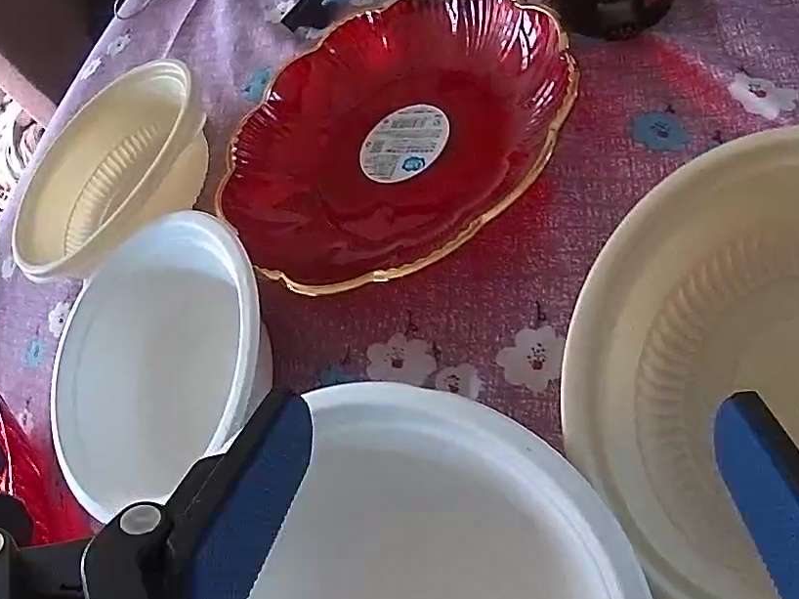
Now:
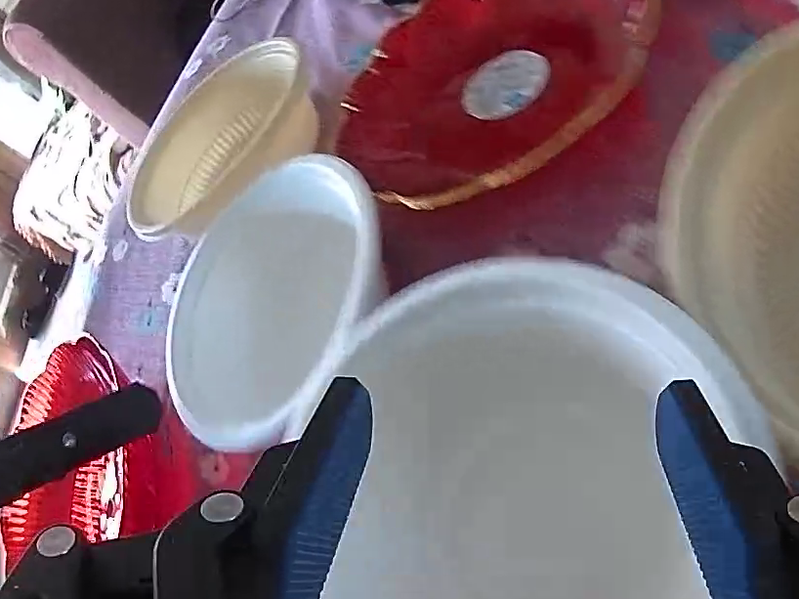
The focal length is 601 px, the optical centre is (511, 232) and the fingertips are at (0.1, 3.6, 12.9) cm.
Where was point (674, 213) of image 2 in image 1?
[574, 327]
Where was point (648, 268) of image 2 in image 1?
[542, 378]
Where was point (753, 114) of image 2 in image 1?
[671, 228]
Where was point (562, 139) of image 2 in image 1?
[460, 226]
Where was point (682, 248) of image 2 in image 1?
[578, 368]
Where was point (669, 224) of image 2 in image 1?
[568, 337]
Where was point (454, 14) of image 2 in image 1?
[357, 55]
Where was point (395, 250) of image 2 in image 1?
[280, 324]
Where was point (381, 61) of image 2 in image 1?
[276, 103]
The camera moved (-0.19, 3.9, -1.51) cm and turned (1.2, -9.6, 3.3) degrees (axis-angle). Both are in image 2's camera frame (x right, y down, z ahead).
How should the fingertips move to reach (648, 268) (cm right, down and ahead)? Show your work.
Match in image 1: (542, 378)
Lens distortion: small
With the camera's turn undone = (542, 378) rotated by (-1.2, 9.6, -3.3) degrees = (654, 390)
Disparity in y = 390 - 268 = 122 px
Pixels from centre = 390 - 232 = 158 px
Depth = (focal length × move down - pixels from centre × move ahead) / disparity = (601 × 3.9 - 158 × (-1.51)) / 122 = (2343.9 - (-238.58)) / 122 = 2582.48 / 122 = 21.2 cm
Right of the camera = (x - centre x) × depth / focal length = (648 - 511) × 21.2 / 601 = 4.8 cm
Down from the camera = (y - centre y) × depth / focal length = (268 - 232) × 21.2 / 601 = 1.3 cm
Offset = (right, down, depth) - fingertips = (4.8, 1.3, 21.2) - (0.1, 3.6, 12.9) = (4.7, -2.3, 8.3) cm
Between the fingers? no
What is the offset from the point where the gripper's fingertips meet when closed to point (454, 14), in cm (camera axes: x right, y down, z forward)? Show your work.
Match in image 1: (357, 55)
Lens distortion: small
With the camera's turn undone = (357, 55) rotated by (-1.2, 9.6, -3.3) degrees = (452, 80)
Disparity in y = 80 - 14 = 66 px
Pixels from centre = 80 - 232 = -152 px
Depth = (focal length × move down - pixels from centre × move ahead) / disparity = (601 × 3.9 - (-152) × (-1.51)) / 66 = (2343.9 - 229.52) / 66 = 2114.38 / 66 = 32.0 cm
Right of the camera ≈ -3.2 cm
Down from the camera ≈ -12.2 cm
Offset = (right, down, depth) - fingertips = (-3.2, -12.2, 32.0) - (0.1, 3.6, 12.9) = (-3.3, -15.8, 19.1) cm
Between the fingers? no
